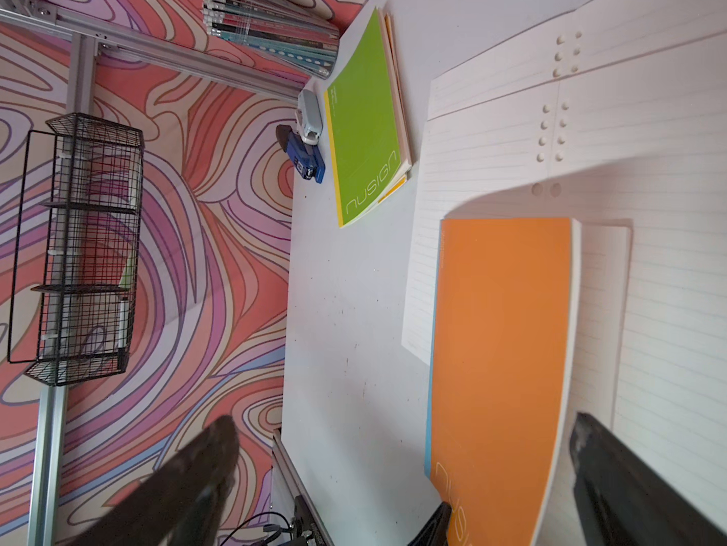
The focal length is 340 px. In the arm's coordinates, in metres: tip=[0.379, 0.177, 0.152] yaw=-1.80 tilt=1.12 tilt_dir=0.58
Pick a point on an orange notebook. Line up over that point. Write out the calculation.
Orange notebook: at (509, 263)
Where the gripper would land: (642, 384)
Gap right in the image ~ -0.071 m
Gap up in the image ~ 0.063 m
Image right, in the arm's axes = (cos(yaw), sin(yaw)) = (cos(-1.80), sin(-1.80)) = (-0.227, -0.974)
Image up, in the arm's axes = (-sin(yaw), cos(yaw)) = (0.974, -0.227)
Move = gap right * image right + gap up * image up = -0.071 * (-0.227, -0.974) + 0.063 * (0.974, -0.227) = (0.077, 0.055) m
New position = tip + move = (0.379, 0.177) + (0.077, 0.055) = (0.456, 0.232) m
Length of the move = sqrt(0.077**2 + 0.055**2) = 0.095 m
Lined up already (within 0.02 m)? 0.095 >= 0.02, so no
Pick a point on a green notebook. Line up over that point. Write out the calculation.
Green notebook: at (366, 118)
Where the gripper would land: (642, 384)
Gap right in the image ~ -0.265 m
Gap up in the image ~ 0.250 m
Image right, in the arm's axes = (cos(yaw), sin(yaw)) = (cos(-1.80), sin(-1.80)) = (-0.227, -0.974)
Image up, in the arm's axes = (-sin(yaw), cos(yaw)) = (0.974, -0.227)
Move = gap right * image right + gap up * image up = -0.265 * (-0.227, -0.974) + 0.250 * (0.974, -0.227) = (0.304, 0.201) m
New position = tip + move = (0.379, 0.177) + (0.304, 0.201) = (0.683, 0.378) m
Length of the move = sqrt(0.304**2 + 0.201**2) = 0.364 m
Lined up already (within 0.02 m)? 0.364 >= 0.02, so no
